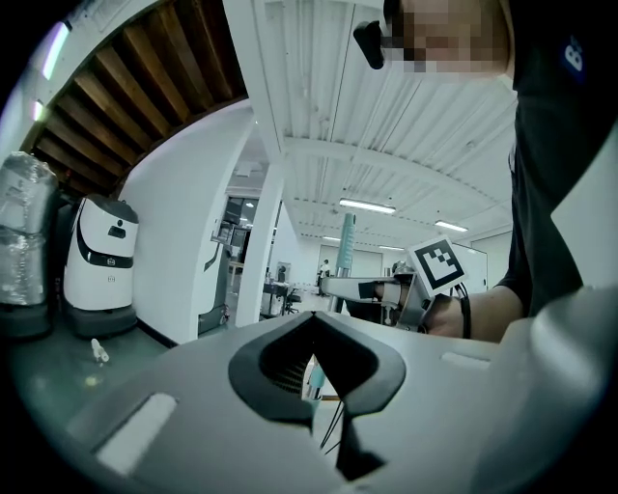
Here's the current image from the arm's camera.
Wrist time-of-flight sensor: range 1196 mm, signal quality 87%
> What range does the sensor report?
The sensor reports a range of 1196 mm.
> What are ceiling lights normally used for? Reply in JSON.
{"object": "ceiling lights", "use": "lighting up a room"}
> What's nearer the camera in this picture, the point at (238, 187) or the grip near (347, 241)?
I'd say the grip near (347, 241).
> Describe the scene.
A fisheye view shows a bright indoor space with a white ribbed ceiling, strip lights and the underside of a wooden staircase. A person in a dark shirt is on the right, near a device bearing a black and white square marker. On the left stand a white and black robot and a plastic-wrapped object, with dark gripper jaws in the foreground.
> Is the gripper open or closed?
Partly open, with a gap.
